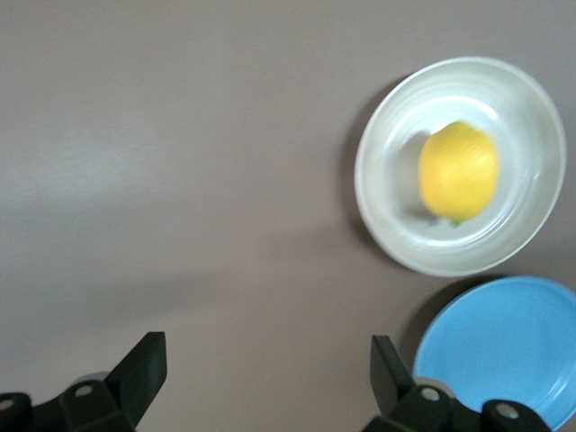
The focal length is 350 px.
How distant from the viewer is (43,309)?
33.6cm

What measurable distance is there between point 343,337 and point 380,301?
5.4 centimetres

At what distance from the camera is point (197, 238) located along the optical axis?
33.5 cm

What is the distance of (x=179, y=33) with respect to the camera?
30.2 cm

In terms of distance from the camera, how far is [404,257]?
32.8 cm

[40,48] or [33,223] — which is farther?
[33,223]

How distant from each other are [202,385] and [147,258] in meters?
0.146

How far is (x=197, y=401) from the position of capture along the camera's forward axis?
0.365 m

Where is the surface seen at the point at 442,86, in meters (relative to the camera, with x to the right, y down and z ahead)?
(0.138, -0.121, 0.316)

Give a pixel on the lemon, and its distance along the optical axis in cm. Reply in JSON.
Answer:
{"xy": [459, 171], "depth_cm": 28.0}

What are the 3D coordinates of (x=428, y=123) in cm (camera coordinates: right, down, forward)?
(13.0, -9.1, 32.7)

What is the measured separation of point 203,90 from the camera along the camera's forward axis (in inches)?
12.28

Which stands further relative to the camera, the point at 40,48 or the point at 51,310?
the point at 51,310

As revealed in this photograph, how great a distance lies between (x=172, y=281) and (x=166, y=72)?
19.4 centimetres

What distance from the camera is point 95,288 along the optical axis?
0.336m

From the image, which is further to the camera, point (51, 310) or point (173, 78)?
point (51, 310)

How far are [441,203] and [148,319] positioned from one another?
0.972 feet

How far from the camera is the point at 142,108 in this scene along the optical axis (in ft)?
1.019
